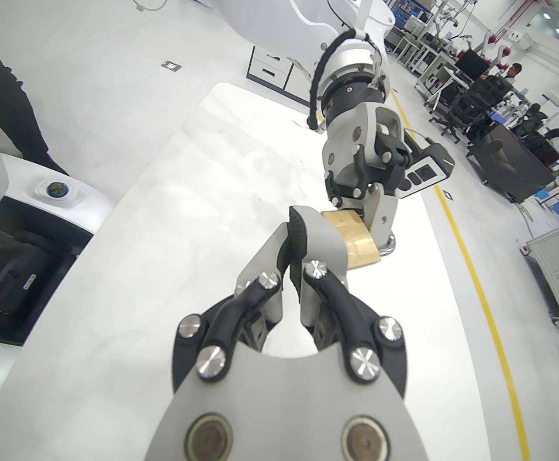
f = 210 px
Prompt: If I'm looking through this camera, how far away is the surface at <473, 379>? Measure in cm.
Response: roughly 30.6 centimeters

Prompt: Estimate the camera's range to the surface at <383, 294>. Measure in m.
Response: roughly 0.341 meters

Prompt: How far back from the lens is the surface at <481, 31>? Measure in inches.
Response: roughly 173.5 inches

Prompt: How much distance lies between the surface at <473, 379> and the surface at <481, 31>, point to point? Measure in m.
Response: roughly 7.841 meters

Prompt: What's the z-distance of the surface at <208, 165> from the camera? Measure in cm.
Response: roughly 36.5 centimeters

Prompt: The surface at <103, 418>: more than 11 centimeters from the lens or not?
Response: yes

